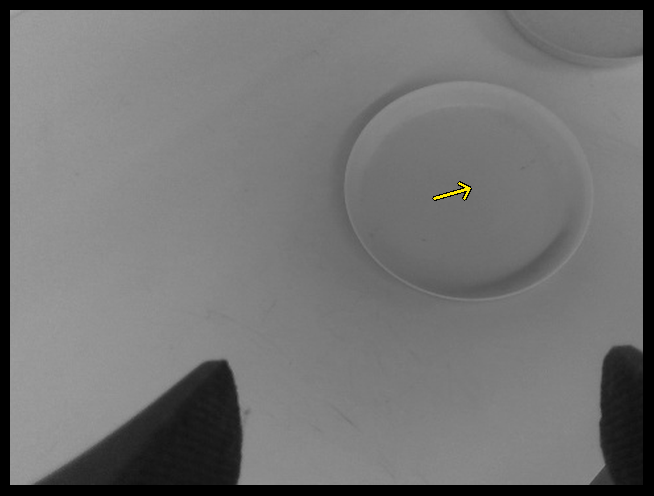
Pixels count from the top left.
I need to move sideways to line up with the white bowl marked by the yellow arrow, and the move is 48 millimeters right.
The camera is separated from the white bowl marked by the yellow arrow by 472 millimeters.
